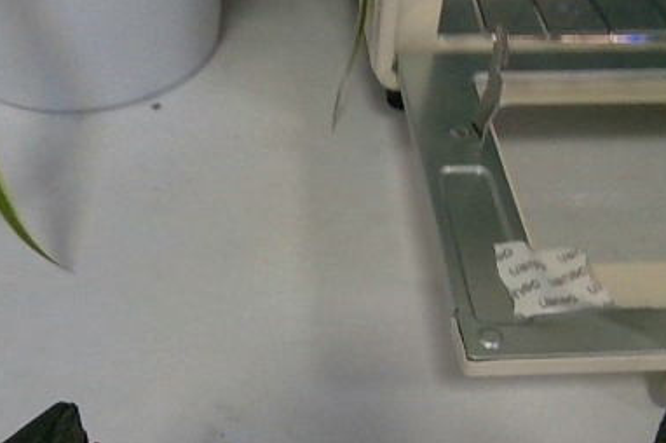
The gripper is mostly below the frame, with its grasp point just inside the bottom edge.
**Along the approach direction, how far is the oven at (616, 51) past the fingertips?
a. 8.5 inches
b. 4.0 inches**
a

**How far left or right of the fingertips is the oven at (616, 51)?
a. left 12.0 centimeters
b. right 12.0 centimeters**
b

